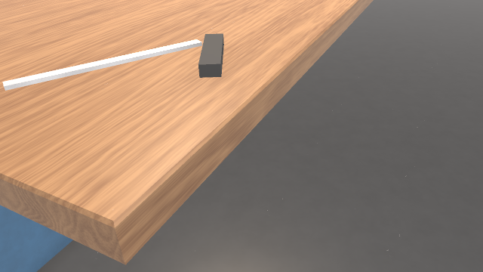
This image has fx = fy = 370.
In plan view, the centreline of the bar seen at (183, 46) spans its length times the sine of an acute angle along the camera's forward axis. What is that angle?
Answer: 33°.
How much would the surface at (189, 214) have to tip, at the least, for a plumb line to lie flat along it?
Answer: 90°.
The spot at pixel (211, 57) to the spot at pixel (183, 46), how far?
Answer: 0.07 meters.
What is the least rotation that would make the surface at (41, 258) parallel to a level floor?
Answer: 90°.
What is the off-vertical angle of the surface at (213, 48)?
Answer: 90°.
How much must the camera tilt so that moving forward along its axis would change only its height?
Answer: 58°.
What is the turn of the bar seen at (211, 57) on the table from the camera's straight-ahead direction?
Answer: 0°.
